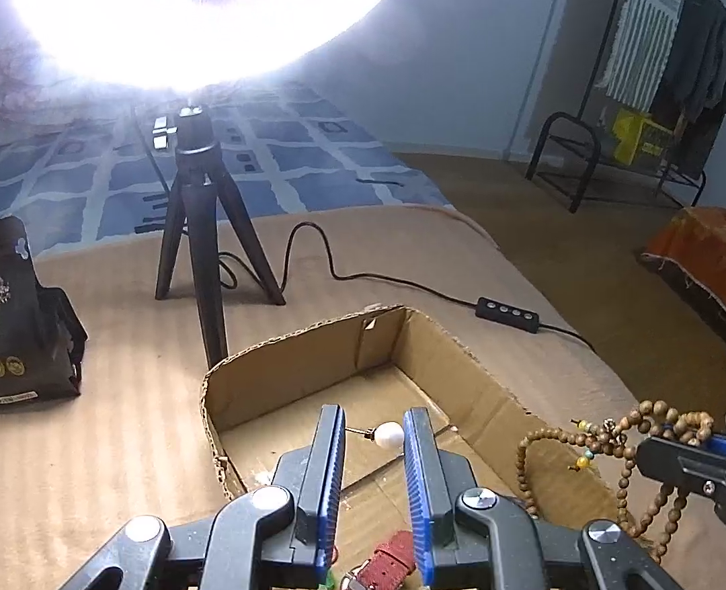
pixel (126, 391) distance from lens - 27.6 cm
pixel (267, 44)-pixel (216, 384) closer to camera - Pixel (267, 44)
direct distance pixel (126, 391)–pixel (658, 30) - 223.7 cm
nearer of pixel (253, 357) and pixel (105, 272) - Pixel (253, 357)
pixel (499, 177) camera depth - 175.3 cm
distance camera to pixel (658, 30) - 124.3 cm
